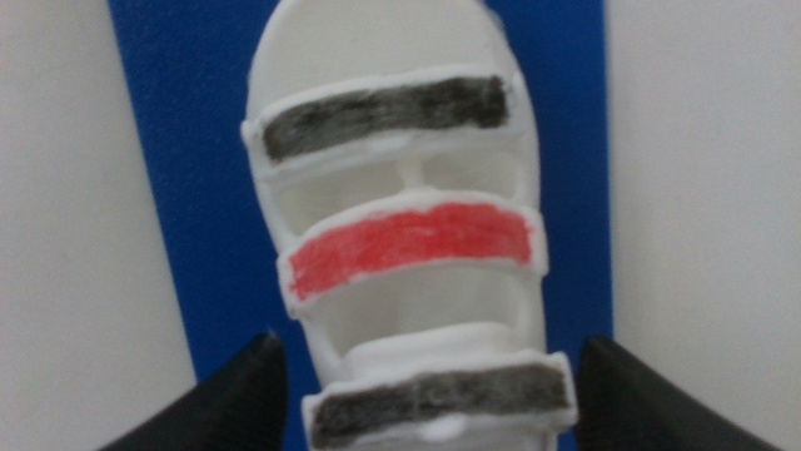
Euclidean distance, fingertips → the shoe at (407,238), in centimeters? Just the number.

4.6

